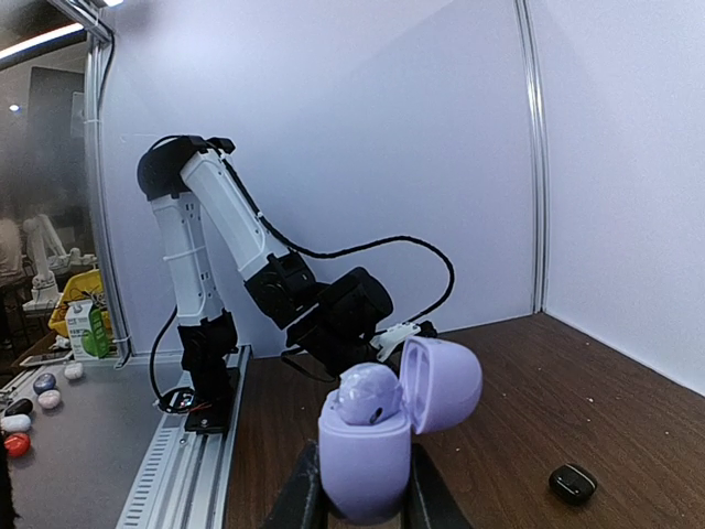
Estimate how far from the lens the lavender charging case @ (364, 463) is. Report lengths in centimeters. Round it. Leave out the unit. 7
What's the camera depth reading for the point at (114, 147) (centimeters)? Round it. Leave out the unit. 64
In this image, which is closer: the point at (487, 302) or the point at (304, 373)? point at (304, 373)
